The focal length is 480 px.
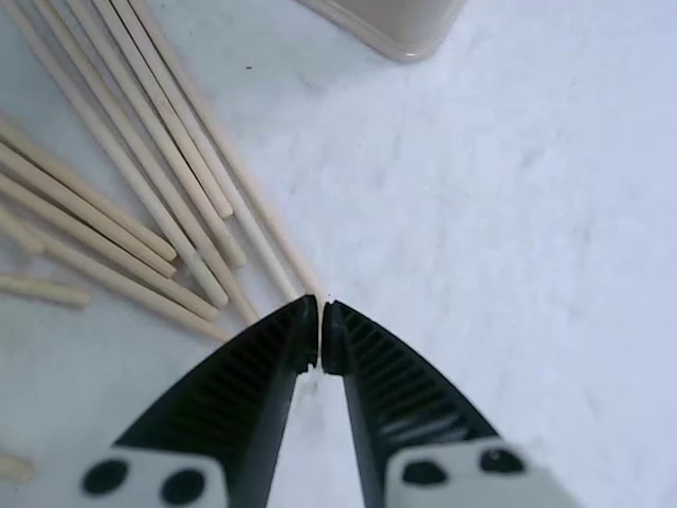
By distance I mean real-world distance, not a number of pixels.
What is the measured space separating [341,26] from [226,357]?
15.3 cm

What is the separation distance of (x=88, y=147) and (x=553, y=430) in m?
0.207

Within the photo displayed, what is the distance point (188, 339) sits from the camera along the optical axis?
0.566ft

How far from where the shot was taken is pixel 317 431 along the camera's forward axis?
17.4cm

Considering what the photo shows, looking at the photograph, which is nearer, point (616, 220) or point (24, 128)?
point (24, 128)

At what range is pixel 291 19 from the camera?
200 mm

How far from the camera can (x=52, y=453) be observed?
0.160 m

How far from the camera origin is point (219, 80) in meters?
0.191

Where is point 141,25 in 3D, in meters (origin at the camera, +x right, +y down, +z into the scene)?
(-0.075, -0.087, 0.189)

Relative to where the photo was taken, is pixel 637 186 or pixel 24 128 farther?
pixel 637 186

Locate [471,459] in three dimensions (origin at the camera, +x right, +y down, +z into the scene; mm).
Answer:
(22, 34, 77)

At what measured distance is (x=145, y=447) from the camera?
0.082 m

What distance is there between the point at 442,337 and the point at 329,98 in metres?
0.106

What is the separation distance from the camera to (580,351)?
0.196 meters

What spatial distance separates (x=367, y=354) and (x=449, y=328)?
0.087 metres

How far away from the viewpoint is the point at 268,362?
4.26 inches

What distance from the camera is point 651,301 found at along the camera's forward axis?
0.205 meters

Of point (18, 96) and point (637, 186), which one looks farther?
point (637, 186)

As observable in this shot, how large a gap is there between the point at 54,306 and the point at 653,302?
0.236 metres

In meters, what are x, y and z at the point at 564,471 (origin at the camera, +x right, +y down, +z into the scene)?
(0.089, 0.087, 0.186)

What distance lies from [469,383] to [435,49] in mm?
140
